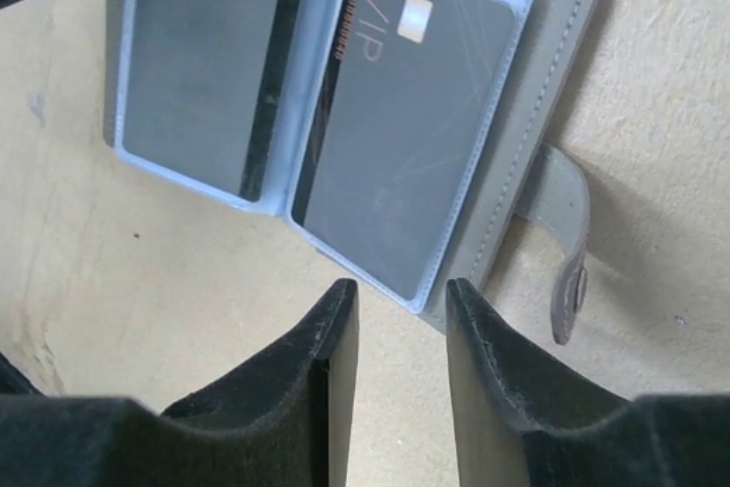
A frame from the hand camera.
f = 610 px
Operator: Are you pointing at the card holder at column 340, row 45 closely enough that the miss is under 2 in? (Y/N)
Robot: Y.
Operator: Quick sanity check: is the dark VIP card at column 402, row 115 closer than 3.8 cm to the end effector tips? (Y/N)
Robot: N.
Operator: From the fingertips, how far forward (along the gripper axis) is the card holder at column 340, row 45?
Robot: The remaining forward travel before the fingers are even with the card holder at column 340, row 45 is 7.0 cm.
